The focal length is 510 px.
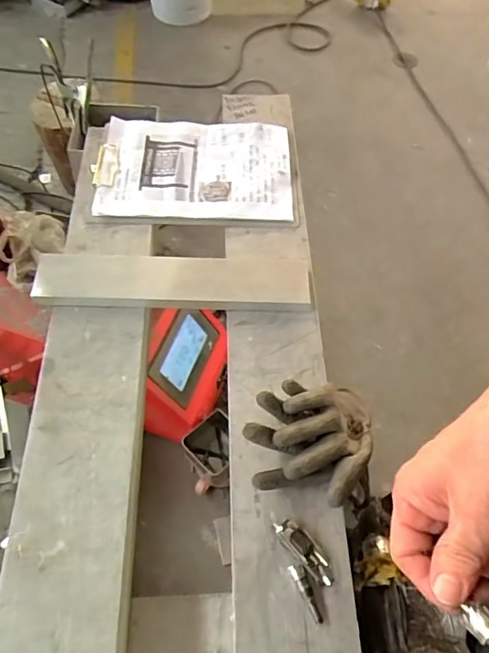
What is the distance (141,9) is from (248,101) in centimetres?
183.2

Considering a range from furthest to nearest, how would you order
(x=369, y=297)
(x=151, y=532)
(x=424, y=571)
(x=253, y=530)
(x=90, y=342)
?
(x=369, y=297) > (x=151, y=532) > (x=90, y=342) > (x=253, y=530) > (x=424, y=571)

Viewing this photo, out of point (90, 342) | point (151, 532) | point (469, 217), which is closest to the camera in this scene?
point (90, 342)

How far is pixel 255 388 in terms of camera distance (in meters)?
0.61

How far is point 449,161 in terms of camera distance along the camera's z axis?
1.73 meters

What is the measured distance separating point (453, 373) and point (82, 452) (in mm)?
1099

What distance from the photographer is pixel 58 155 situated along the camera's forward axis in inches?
61.82

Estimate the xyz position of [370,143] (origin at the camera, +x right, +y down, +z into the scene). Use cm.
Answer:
(41.1, -59.4, 164.9)

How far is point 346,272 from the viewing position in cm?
148.9

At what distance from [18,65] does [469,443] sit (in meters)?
2.40

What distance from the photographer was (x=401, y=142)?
168.9 cm

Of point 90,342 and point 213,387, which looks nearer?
point 90,342

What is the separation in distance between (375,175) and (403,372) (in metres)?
0.65

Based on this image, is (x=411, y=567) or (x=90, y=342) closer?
(x=411, y=567)

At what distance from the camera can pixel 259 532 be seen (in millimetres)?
529

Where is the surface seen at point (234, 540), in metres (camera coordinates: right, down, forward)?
(-0.010, 0.221, 0.524)

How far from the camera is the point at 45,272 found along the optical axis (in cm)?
66.6

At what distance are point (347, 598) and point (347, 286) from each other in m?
1.07

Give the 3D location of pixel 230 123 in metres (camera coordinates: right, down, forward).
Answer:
(-0.023, -0.335, 0.840)

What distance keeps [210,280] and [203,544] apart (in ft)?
2.47

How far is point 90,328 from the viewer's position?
2.143ft

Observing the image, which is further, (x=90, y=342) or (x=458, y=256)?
(x=458, y=256)

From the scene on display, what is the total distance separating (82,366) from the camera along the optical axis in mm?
623
